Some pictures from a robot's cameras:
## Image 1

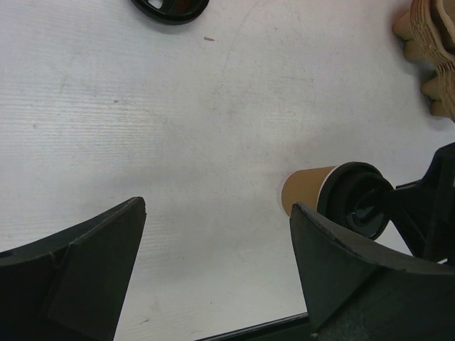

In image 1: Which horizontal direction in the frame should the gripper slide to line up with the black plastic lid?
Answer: Right
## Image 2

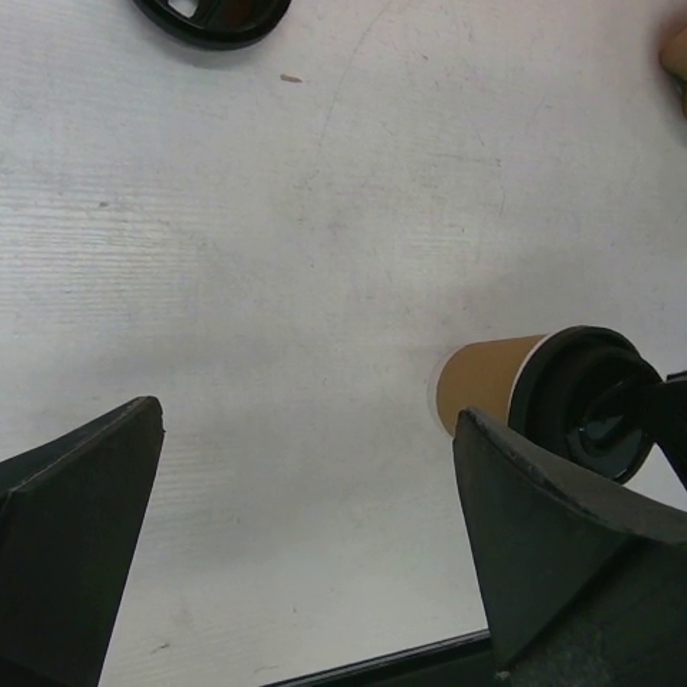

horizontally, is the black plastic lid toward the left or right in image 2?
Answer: Right
